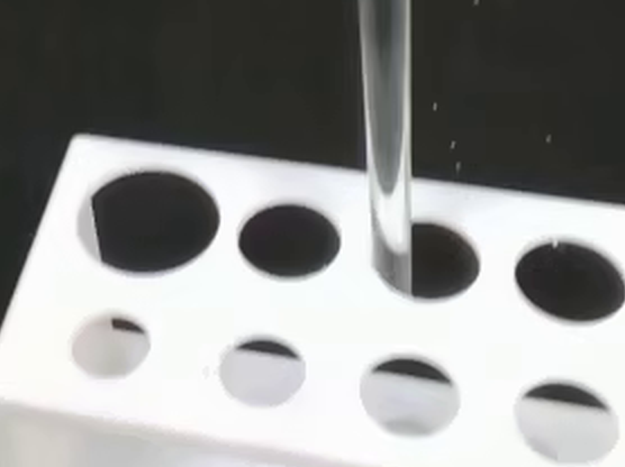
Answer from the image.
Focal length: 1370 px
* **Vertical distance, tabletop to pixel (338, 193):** 8.8 centimetres
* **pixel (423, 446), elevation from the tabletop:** 9.0 centimetres
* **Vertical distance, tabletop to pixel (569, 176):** 0.0 centimetres
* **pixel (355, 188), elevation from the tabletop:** 8.8 centimetres
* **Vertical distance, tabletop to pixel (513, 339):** 8.9 centimetres
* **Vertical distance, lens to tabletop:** 32.4 centimetres
